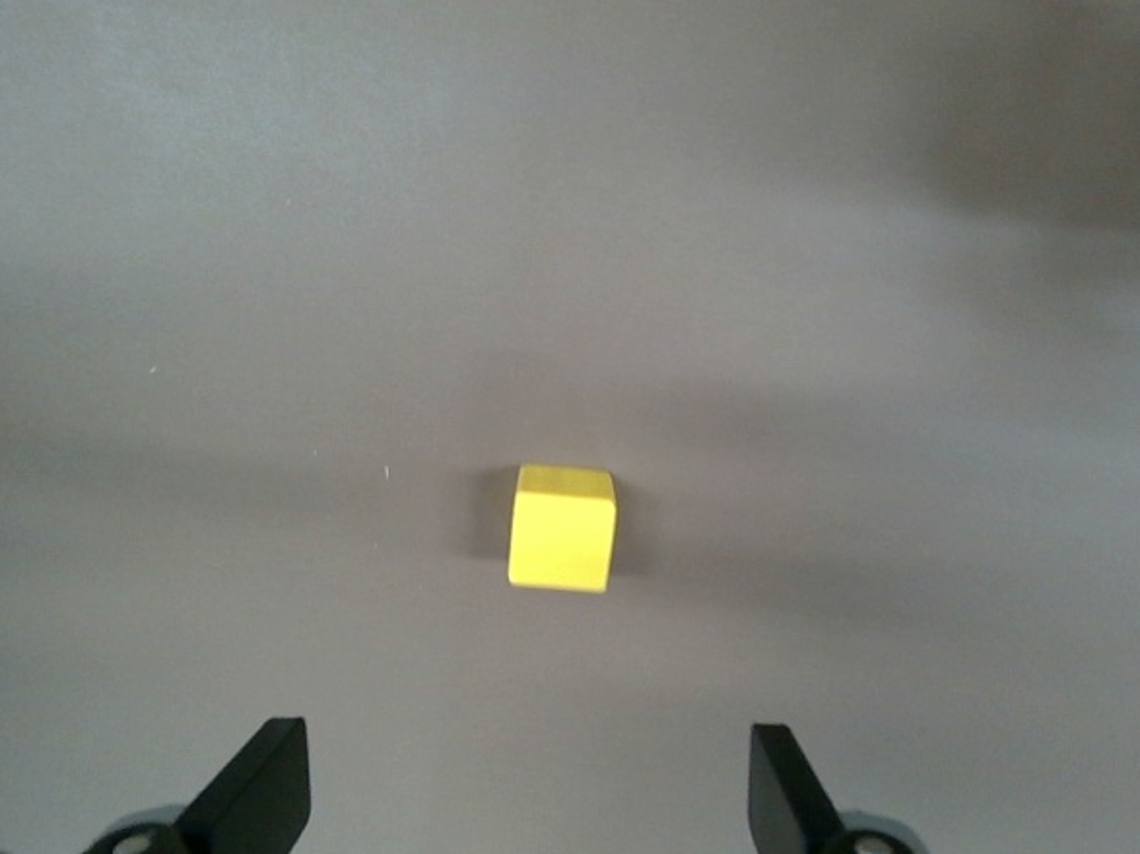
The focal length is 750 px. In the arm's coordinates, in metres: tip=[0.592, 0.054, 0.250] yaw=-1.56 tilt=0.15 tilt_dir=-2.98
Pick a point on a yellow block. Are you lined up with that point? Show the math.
Yellow block: at (566, 505)
Spot straight below the gripper: (550, 453)
Error right in the picture ≈ 0.008 m
Error up in the picture ≈ -0.014 m
Picture right, in the arm's axes = (cos(yaw), sin(yaw)) = (cos(-1.56), sin(-1.56)) = (0.011, -1.000)
Picture up, in the arm's axes = (-sin(yaw), cos(yaw)) = (1.000, 0.011)
Move = error right · picture right + error up · picture up = 0.008 · (0.011, -1.000) + (-0.014) · (1.000, 0.011) = (-0.014, -0.008) m
Goal = tip + move = (0.592, 0.054) + (-0.014, -0.008) = (0.578, 0.046) m
Distance to move = √((-0.014)² + (-0.008)²) = 0.016 m
Lined up (within 0.02 m)? 0.016 < 0.02, so yes
